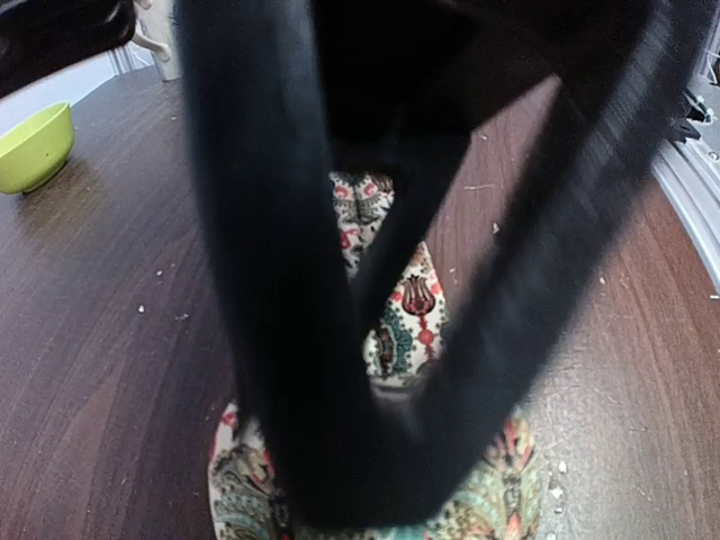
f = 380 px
Tell me whether the hand should shift up or down, as the wrist camera sees it, to point at the fabric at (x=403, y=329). -> To point straight at the fabric, the robot's hand shifts in its camera picture up.
Need depth of the fabric from the camera. -> Seen from the camera, the fabric lies at a depth of 0.13 meters.
What lateral offset do the fingertips have to make up to be aligned with the fabric? -> Measured left/right from the fingertips, the fabric sits 0.01 meters right.
